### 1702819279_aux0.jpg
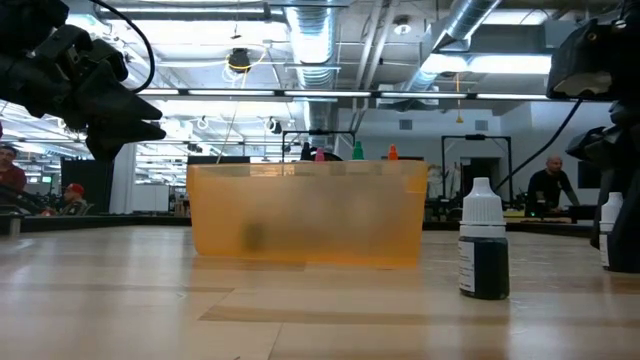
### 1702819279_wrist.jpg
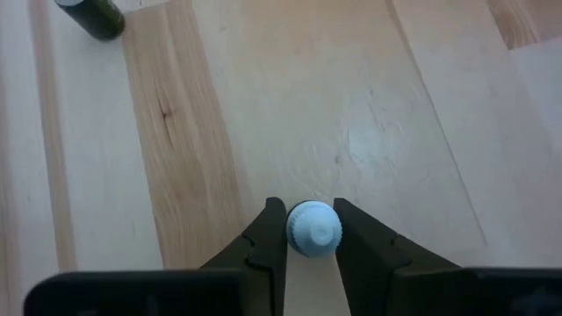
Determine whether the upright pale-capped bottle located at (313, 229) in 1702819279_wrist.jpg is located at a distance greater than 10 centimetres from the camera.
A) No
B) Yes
A
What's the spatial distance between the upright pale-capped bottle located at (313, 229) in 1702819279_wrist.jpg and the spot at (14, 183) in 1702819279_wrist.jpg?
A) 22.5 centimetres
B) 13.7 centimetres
B
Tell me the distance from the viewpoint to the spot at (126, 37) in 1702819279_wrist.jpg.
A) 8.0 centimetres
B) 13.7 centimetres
B
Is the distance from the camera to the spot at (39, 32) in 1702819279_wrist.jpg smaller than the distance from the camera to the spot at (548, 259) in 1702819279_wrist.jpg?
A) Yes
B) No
B
